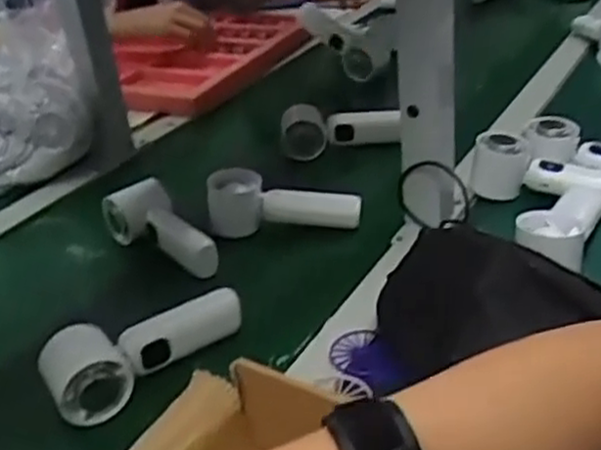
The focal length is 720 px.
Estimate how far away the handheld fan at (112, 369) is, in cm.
57.5
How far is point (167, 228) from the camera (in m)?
0.70
